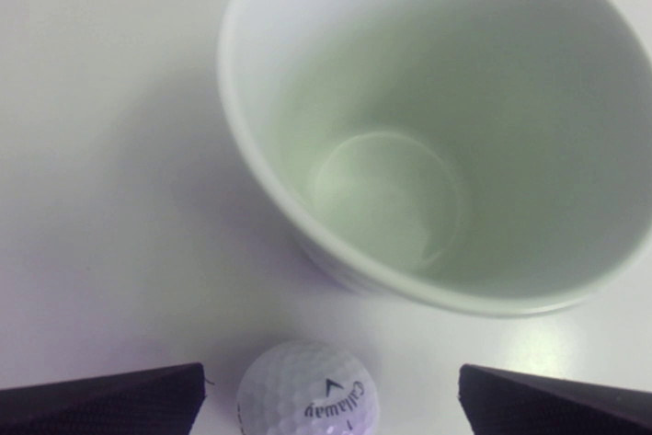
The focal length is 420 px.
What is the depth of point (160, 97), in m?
0.156
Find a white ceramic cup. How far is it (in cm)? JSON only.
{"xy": [445, 104], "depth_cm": 12.4}
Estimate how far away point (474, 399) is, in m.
0.102
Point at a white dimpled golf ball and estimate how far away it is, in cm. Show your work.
Location: (305, 386)
Edge pixels: (238, 410), (378, 410)
Span in the image = 378 - 238 = 140 px
Physical span: about 3.9 cm
Distance from the camera = focal length * physical span / span in the image = 420 * 3.9 / 140 = 11.7 cm
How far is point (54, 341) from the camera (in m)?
0.141
